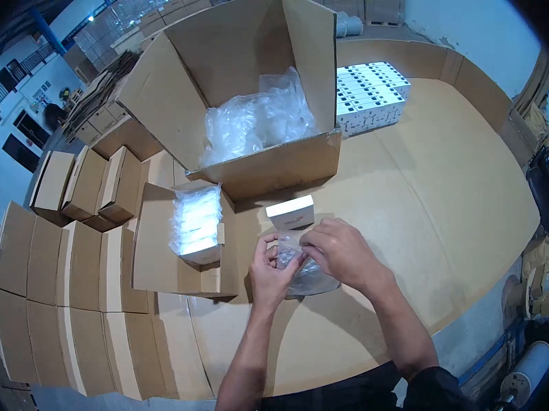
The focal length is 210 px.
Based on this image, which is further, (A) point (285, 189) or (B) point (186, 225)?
(A) point (285, 189)

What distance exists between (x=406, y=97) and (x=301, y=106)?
0.374m

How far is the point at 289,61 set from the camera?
470 mm

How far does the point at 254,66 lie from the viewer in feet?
1.547

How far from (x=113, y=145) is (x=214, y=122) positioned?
0.438m

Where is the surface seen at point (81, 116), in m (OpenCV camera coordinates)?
(-2.698, -1.329, 1.827)

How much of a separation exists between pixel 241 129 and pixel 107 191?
438 millimetres

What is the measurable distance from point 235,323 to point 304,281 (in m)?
0.172

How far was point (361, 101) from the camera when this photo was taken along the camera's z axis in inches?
18.44

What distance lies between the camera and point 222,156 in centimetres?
47.6

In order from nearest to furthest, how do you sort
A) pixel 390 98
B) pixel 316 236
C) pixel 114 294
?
pixel 316 236, pixel 114 294, pixel 390 98

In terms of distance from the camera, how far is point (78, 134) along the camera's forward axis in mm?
1983

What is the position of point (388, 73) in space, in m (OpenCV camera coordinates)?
(0.371, -0.432, 0.512)

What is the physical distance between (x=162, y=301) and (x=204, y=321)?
0.129 m

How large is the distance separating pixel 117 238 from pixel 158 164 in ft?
0.919

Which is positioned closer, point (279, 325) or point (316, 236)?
point (316, 236)

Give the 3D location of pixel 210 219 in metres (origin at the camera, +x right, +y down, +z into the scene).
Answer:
(-0.121, 0.025, 0.388)

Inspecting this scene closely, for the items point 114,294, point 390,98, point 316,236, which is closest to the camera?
point 316,236

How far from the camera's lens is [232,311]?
0.393m

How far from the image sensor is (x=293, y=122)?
0.549 m

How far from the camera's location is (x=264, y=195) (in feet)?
1.629

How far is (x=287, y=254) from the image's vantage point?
1.204ft
